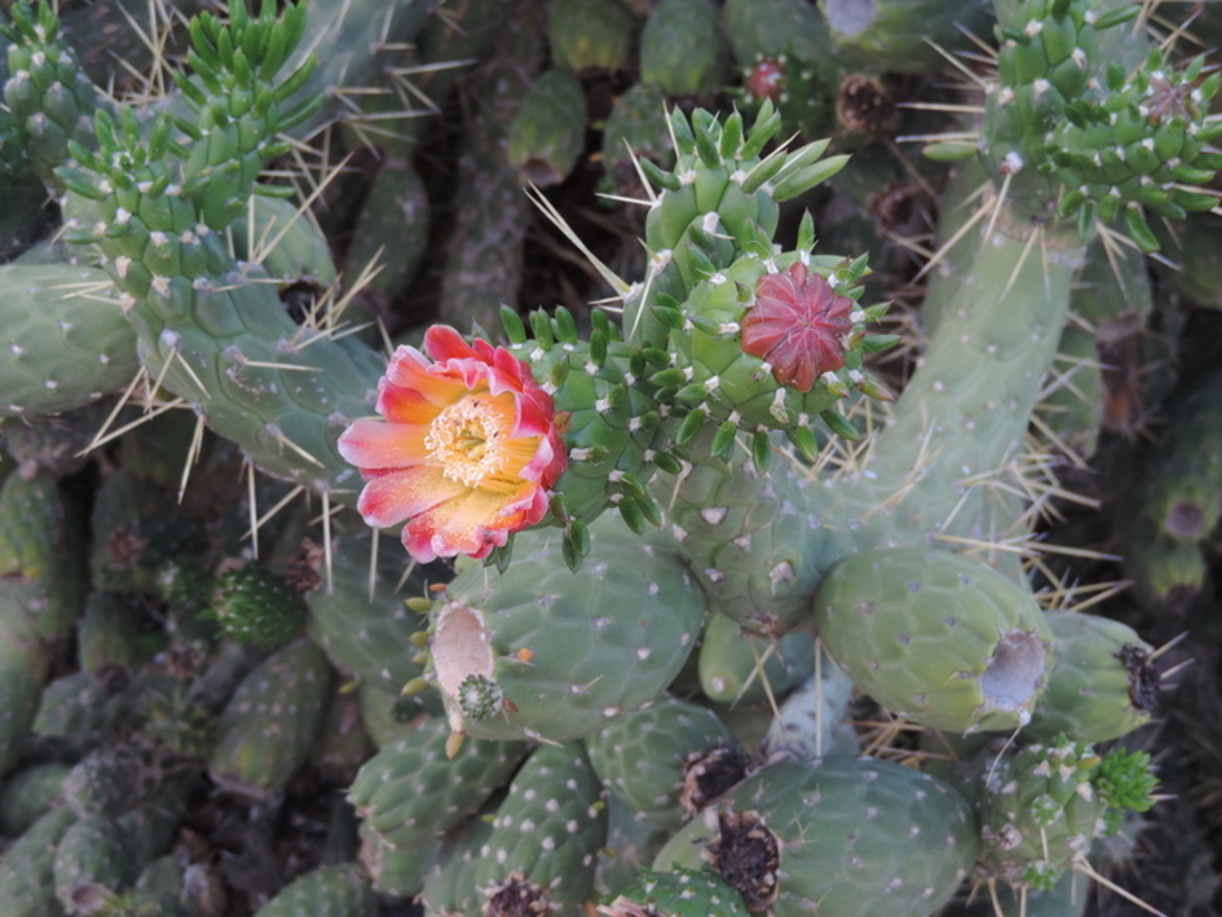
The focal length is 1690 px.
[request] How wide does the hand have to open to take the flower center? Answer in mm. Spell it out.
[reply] Twenty-one millimetres
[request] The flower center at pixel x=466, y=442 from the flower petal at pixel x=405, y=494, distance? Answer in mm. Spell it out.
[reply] Twenty-two millimetres
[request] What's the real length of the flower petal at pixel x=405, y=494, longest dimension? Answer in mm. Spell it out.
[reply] Twenty-six millimetres
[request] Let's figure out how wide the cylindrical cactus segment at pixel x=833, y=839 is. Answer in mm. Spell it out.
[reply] Forty-eight millimetres
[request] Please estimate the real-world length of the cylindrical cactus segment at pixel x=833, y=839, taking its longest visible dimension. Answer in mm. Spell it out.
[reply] Ninety-six millimetres
